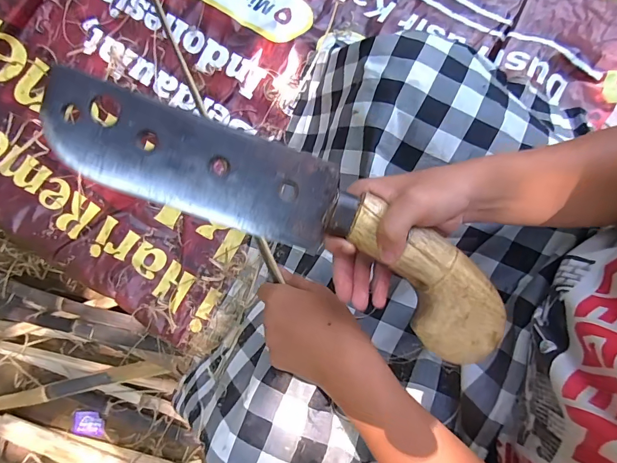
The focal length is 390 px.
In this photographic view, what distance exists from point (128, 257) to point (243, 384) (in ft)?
1.125

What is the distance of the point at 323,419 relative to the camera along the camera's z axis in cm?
40.2

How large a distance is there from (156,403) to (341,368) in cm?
89.3

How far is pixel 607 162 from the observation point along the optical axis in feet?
1.033

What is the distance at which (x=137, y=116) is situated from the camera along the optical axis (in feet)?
0.897

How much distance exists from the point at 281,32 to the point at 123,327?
0.728 metres

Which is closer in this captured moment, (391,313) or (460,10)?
(391,313)

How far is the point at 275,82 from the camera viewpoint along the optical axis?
654 mm

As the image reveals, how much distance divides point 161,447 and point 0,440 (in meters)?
0.429

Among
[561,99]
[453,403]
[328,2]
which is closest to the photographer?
[453,403]

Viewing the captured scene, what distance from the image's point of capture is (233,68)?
669mm

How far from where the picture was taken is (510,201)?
0.315 m

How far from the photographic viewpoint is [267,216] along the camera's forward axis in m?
0.288

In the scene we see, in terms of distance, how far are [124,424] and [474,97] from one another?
111.9 centimetres

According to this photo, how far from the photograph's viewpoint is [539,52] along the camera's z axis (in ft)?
1.935

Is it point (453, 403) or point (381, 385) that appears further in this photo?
point (453, 403)

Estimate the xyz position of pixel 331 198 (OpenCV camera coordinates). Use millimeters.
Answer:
(18, -25, 287)

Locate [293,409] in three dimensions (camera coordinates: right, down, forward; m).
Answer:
(-0.015, 0.182, 0.402)

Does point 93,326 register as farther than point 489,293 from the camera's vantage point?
Yes

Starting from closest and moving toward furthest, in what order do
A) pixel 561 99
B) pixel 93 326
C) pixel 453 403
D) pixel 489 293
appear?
1. pixel 489 293
2. pixel 453 403
3. pixel 561 99
4. pixel 93 326

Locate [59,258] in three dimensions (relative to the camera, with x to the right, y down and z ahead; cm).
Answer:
(-43.4, 4.5, 68.1)

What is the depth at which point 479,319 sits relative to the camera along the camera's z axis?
29.7cm

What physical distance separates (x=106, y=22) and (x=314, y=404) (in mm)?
736
